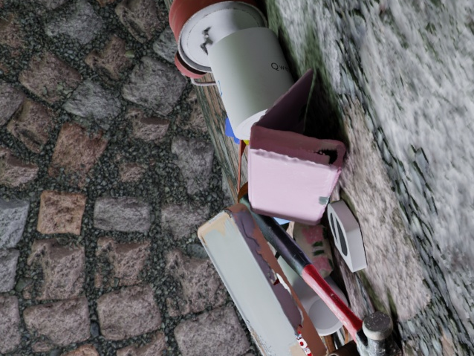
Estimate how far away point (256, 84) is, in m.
0.74
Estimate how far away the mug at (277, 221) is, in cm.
115.8
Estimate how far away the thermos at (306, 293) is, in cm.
98.1
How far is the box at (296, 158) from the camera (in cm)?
73.2
